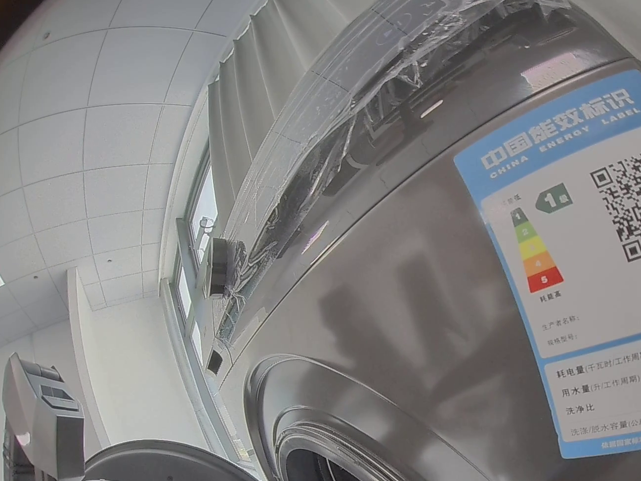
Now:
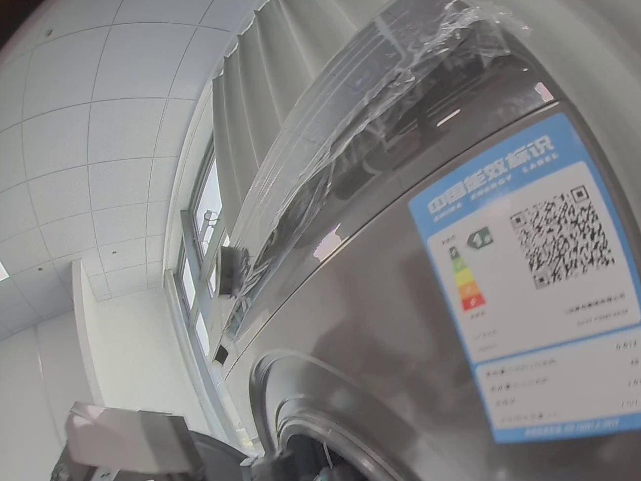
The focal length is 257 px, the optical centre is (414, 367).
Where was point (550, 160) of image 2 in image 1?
[631, 114]
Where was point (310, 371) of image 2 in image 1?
[313, 378]
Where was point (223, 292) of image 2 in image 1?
[214, 291]
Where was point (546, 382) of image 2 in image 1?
[635, 381]
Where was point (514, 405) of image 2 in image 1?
[591, 411]
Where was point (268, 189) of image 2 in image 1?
[268, 166]
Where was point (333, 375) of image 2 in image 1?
[340, 381]
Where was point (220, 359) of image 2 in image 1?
[213, 367]
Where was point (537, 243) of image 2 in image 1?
[627, 206]
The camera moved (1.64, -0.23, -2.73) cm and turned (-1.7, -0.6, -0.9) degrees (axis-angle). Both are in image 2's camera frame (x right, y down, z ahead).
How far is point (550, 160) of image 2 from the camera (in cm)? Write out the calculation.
In image 1: (631, 114)
Lens distortion: too large to triangulate
Depth ~ 6.1 cm
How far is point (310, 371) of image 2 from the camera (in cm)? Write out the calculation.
In image 1: (313, 378)
Lens distortion: small
Without the rotation = (313, 378) rotated by (1.7, 0.6, 0.9) degrees = (316, 369)
Parallax in x = 316 - 310 = 6 px, too small to triangulate
Depth ~ 19.4 cm
